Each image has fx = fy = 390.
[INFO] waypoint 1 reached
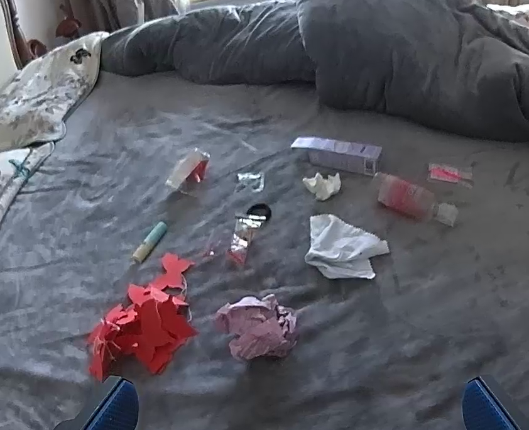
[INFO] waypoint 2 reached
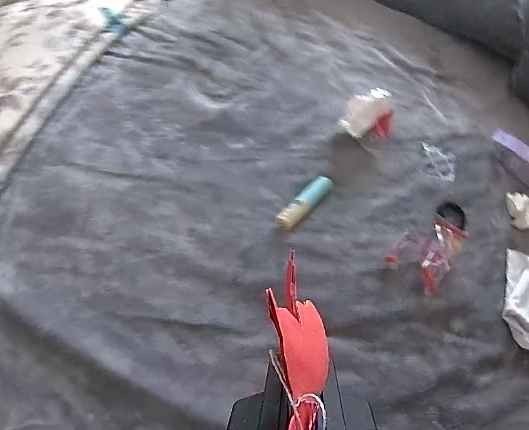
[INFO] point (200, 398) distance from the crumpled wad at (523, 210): 39.1 centimetres.
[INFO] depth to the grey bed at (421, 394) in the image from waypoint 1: 30.9 centimetres.
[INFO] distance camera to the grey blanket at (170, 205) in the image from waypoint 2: 37.7 centimetres.
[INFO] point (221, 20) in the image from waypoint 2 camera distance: 60.8 centimetres.
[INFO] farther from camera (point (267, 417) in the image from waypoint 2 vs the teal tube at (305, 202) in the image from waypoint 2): The teal tube at (305, 202) in the image from waypoint 2.
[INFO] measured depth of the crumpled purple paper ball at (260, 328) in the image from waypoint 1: 34.8 centimetres.
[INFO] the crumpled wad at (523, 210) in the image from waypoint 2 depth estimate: 37.1 centimetres.
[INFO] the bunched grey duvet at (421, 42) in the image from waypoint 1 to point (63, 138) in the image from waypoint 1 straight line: 84.3 centimetres.
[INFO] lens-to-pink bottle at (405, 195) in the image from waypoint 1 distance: 47.9 centimetres.
